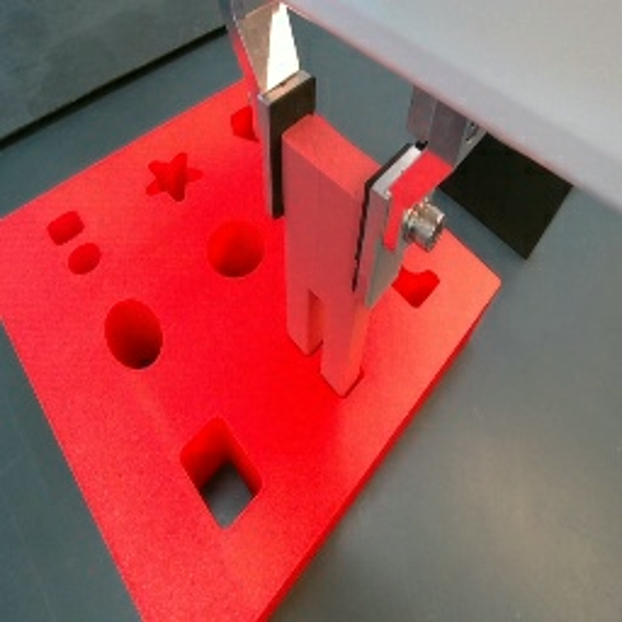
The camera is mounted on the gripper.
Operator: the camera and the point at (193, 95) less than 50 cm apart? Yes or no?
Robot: yes
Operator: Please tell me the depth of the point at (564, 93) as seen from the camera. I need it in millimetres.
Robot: 60 mm
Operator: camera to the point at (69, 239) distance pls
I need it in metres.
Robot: 0.239 m
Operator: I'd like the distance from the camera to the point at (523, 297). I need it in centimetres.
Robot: 28.9 cm
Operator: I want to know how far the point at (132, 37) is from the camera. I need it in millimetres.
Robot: 373 mm
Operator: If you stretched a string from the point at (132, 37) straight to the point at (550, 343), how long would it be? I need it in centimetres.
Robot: 42.5 cm
